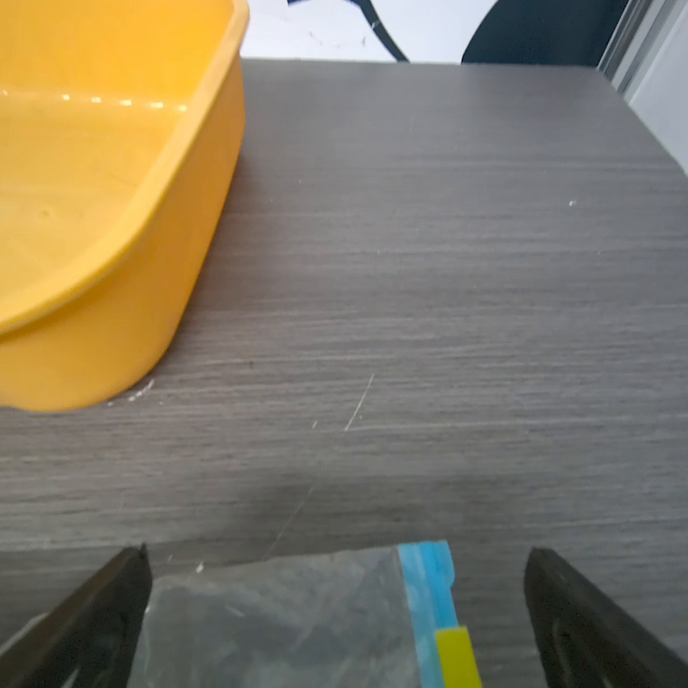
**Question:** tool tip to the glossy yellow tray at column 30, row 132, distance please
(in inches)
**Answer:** I'd put it at 11.6 inches.

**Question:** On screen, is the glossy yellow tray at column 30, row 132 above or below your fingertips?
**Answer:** In the photo, the glossy yellow tray at column 30, row 132 is above the fingertips.

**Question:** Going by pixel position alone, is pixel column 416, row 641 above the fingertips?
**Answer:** No.

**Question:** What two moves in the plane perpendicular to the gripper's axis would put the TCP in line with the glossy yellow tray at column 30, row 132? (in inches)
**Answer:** The gripper should go 7.7 inches left and 3.6 inches up.

